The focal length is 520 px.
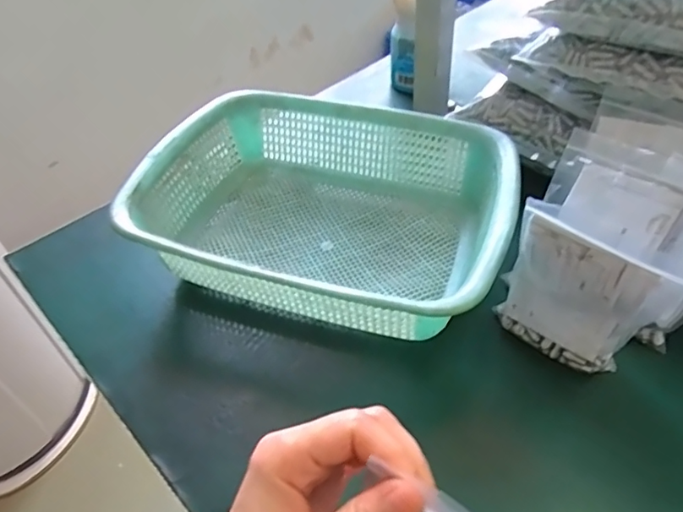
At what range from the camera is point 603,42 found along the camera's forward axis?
1.363 feet

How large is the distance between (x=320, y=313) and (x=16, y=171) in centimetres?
98.5

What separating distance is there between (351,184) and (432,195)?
84mm

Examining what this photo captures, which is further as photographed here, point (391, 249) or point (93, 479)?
point (93, 479)

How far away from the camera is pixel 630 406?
1.315 feet

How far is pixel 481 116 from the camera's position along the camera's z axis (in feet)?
1.711

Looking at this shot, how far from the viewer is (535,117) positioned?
0.491m

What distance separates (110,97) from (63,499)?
0.943 meters

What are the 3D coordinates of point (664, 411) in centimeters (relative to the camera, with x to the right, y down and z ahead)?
(24.4, 11.8, 39.5)

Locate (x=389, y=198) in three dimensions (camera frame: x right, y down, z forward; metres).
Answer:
(0.047, -0.056, 0.514)

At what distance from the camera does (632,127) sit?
0.399 metres

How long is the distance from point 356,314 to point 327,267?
10.0 cm

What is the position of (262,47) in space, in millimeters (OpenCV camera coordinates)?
(-259, -684, 1716)

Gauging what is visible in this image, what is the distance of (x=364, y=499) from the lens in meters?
0.199

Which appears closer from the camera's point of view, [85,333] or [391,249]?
[85,333]

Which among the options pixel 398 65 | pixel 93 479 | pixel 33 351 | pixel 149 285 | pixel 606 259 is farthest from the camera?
pixel 33 351

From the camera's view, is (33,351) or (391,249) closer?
(391,249)

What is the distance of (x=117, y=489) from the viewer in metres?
1.154

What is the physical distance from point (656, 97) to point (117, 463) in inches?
47.74

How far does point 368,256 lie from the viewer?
1.552ft

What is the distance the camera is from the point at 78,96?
1.181m

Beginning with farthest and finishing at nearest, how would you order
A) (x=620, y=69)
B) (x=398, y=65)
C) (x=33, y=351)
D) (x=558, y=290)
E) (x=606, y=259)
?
(x=33, y=351), (x=398, y=65), (x=620, y=69), (x=558, y=290), (x=606, y=259)

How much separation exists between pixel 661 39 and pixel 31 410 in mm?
1646
